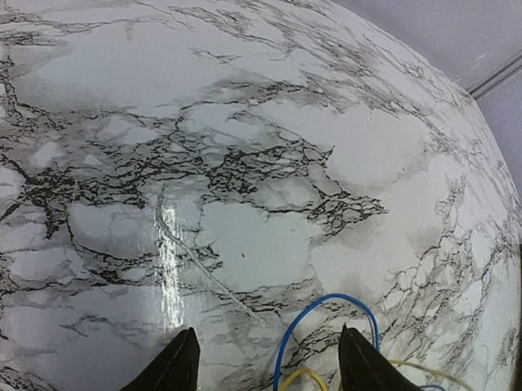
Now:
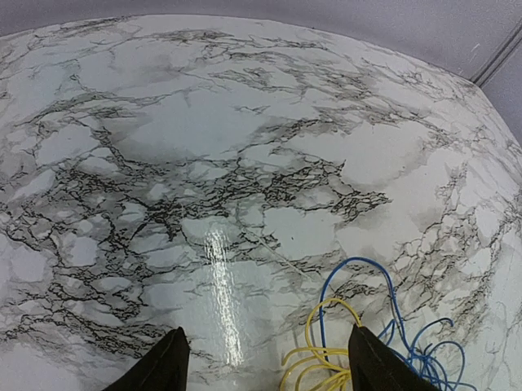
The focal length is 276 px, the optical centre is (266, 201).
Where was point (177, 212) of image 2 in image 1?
[66, 190]
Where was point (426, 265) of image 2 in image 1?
[419, 302]
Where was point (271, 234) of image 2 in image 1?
[209, 245]
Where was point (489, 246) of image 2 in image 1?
[481, 278]
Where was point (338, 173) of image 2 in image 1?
[323, 162]
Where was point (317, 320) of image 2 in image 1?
[271, 384]
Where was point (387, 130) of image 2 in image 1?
[387, 120]
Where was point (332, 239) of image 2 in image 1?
[304, 262]
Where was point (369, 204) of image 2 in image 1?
[360, 212]
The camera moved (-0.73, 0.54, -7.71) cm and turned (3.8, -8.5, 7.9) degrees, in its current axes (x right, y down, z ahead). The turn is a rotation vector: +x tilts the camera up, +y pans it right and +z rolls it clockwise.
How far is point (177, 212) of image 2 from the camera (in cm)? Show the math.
In image 1: (66, 190)
Lens distortion: too large to triangulate
Depth ≈ 18.4 cm
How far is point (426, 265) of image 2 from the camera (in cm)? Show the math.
In image 1: (419, 302)
Lens distortion: too large to triangulate
Depth ≈ 21.6 cm
